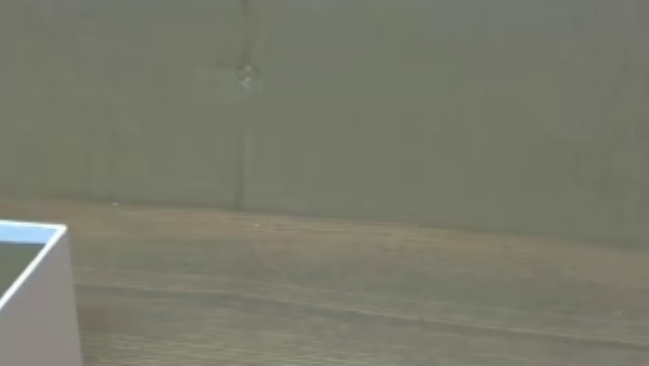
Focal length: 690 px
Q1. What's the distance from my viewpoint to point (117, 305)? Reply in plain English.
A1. Point (117, 305) is at a depth of 0.472 m.

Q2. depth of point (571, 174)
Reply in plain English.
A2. From where the picture was taken, point (571, 174) is about 0.609 m away.

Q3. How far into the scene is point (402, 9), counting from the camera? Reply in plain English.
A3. The estimated depth of point (402, 9) from the camera is 0.568 m.

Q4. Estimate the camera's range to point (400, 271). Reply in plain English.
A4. The distance from the camera to point (400, 271) comes out to 0.550 m.

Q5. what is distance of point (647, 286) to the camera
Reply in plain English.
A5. The distance from the camera to point (647, 286) is 0.555 m.

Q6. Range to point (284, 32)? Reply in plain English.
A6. Point (284, 32) sits 0.582 m from the camera.

